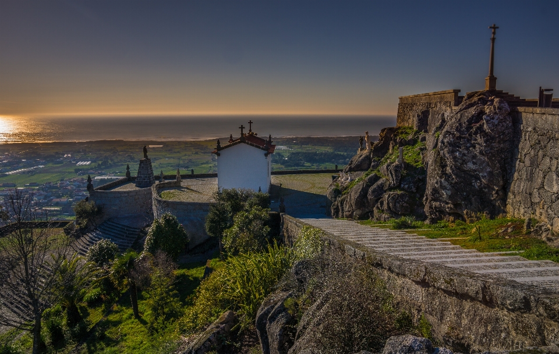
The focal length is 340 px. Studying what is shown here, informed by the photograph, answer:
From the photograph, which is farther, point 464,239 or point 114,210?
point 114,210

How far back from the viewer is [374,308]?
4.50 metres

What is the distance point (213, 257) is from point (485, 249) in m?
13.7

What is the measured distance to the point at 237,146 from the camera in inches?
963

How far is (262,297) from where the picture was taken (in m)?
7.60

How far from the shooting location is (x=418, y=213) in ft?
39.1

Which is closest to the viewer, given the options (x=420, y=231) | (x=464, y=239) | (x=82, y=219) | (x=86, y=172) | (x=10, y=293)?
(x=464, y=239)

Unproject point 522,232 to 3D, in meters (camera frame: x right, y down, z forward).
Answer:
(5.15, 1.17, 7.14)

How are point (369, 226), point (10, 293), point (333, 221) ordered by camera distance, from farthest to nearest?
point (10, 293) > point (333, 221) > point (369, 226)

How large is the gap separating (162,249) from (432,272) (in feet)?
48.6

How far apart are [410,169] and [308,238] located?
6583 millimetres

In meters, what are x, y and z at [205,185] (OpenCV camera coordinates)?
(-6.23, 0.74, 28.50)

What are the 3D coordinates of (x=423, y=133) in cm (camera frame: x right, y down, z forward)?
(657, -200, 1542)

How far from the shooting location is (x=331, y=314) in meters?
4.34

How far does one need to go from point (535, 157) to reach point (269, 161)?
1941 centimetres

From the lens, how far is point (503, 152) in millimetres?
8602

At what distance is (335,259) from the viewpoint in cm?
602

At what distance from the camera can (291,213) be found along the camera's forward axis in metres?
21.4

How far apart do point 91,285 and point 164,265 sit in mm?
4686

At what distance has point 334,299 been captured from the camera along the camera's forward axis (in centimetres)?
445

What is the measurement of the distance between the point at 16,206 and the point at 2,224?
2115 cm

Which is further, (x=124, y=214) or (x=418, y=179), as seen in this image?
(x=124, y=214)

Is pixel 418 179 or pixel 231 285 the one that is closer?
pixel 231 285
